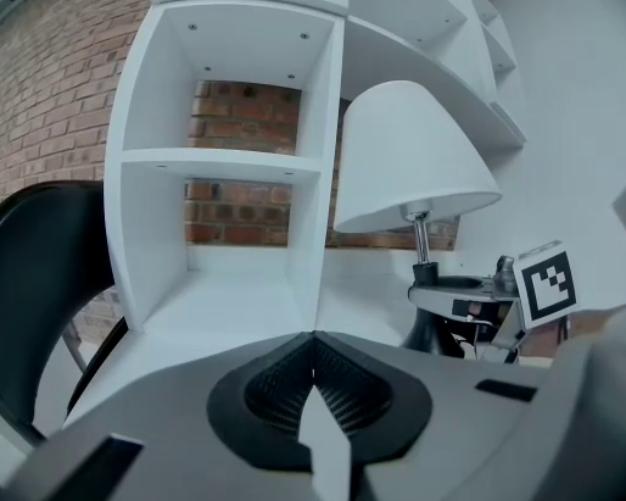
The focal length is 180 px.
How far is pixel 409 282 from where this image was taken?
1.721 feet

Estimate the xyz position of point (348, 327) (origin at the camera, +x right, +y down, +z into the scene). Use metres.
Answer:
(0.063, 0.134, 0.309)

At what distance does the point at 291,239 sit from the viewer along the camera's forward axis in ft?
1.315

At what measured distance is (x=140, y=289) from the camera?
8.11 inches

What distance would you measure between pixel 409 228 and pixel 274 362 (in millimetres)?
704

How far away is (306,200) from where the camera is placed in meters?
0.280

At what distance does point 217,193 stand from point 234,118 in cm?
20.7

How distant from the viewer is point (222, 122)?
1.273ft

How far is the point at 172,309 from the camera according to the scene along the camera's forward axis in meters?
0.262

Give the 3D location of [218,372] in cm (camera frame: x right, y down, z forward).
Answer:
(-3.8, 5.0, 6.3)

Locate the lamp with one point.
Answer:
[408, 160]

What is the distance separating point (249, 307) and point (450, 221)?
2.778 ft

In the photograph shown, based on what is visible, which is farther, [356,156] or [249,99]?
[249,99]

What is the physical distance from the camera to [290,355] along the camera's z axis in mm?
85

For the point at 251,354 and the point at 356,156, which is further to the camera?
the point at 356,156

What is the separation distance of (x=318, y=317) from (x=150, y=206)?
1.107 ft

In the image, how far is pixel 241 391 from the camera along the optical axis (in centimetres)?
5.2
